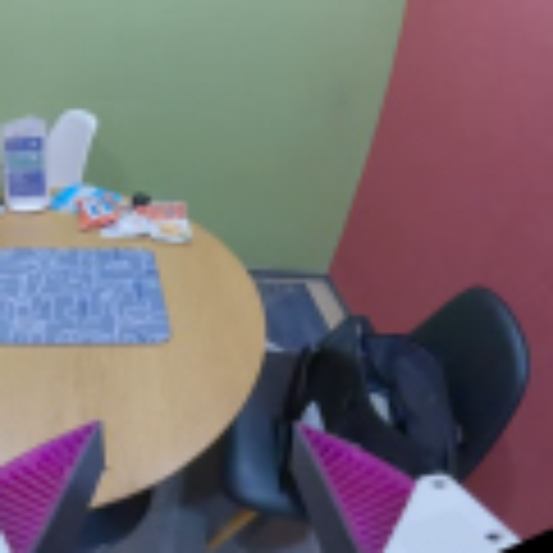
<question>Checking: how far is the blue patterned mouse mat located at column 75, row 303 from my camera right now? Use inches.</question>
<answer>22.1 inches</answer>
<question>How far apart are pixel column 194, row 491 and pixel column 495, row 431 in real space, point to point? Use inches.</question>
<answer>35.1 inches</answer>
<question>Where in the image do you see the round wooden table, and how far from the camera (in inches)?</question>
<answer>column 180, row 377, 20.2 inches</answer>
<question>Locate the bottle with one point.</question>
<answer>column 25, row 166</answer>
